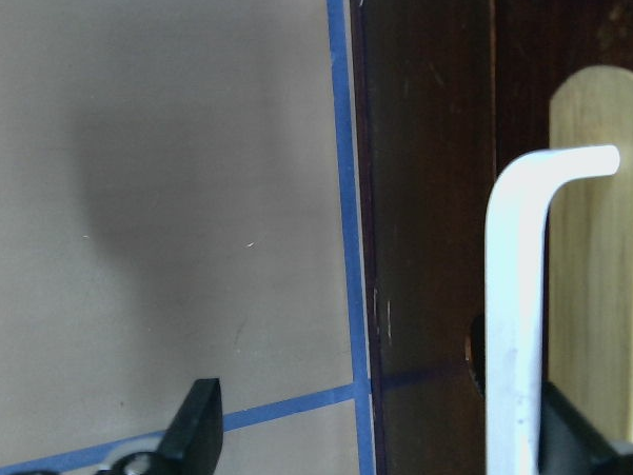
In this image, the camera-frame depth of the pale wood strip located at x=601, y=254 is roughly 0.132 meters.
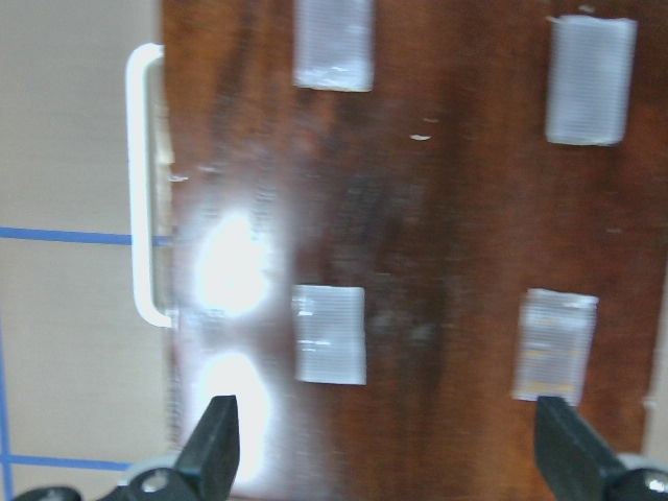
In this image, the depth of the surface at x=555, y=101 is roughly 0.231 meters.
